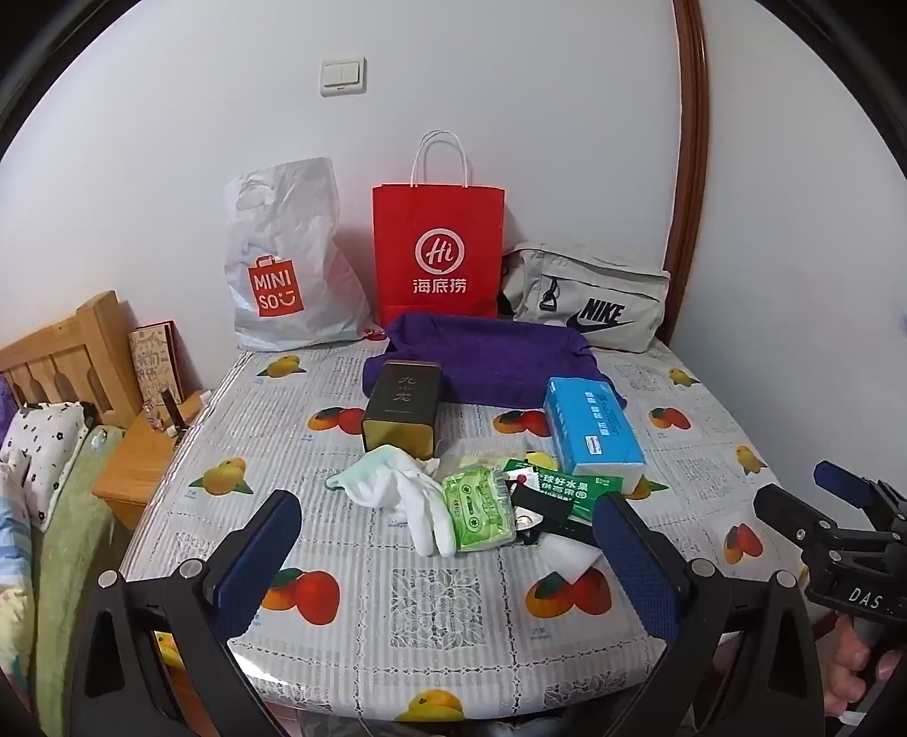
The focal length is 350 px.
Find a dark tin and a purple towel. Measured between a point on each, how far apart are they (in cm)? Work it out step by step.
Dark tin: pixel (404, 406), depth ≈ 37.9 cm
Purple towel: pixel (482, 356), depth ≈ 59.0 cm
Difference in the image plane ≈ 13.1 cm
Depth difference = 59.0 - 37.9 = 21.1 cm
Total distance = √(difference in the image plane² + depth difference²) = √(13.1² + 21.1²) = 24.8 cm
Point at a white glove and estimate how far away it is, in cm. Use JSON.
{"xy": [396, 487], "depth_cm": 30.8}
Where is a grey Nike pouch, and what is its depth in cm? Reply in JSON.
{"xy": [589, 295], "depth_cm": 59.9}
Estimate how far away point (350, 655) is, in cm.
21.6
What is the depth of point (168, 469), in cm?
34.1
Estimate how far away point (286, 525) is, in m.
0.093
